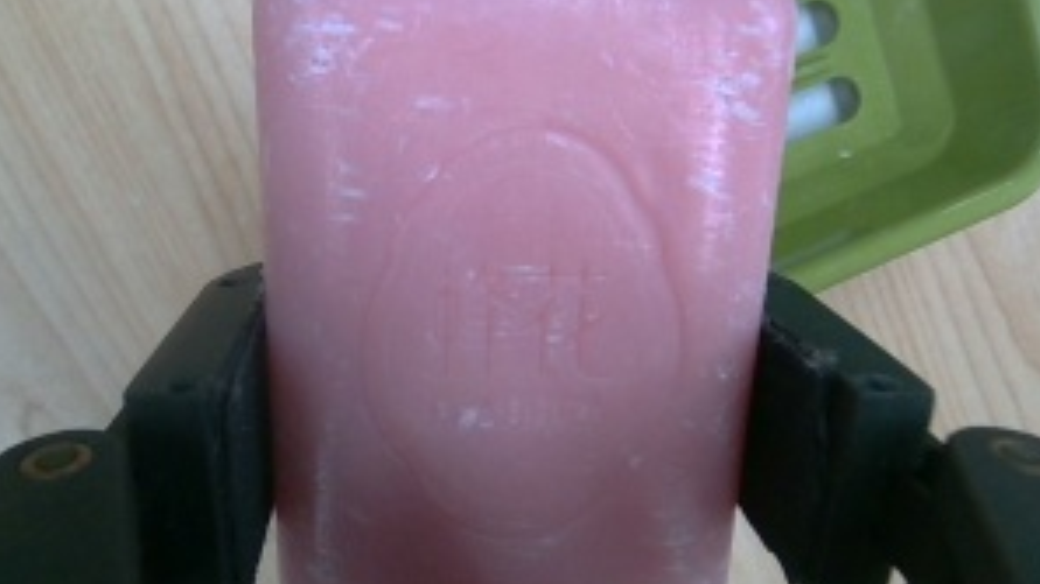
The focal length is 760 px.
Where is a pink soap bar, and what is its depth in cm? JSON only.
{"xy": [520, 85], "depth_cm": 6.3}
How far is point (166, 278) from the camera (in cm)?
15.3
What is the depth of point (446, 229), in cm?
6.6
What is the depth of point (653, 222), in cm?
6.6
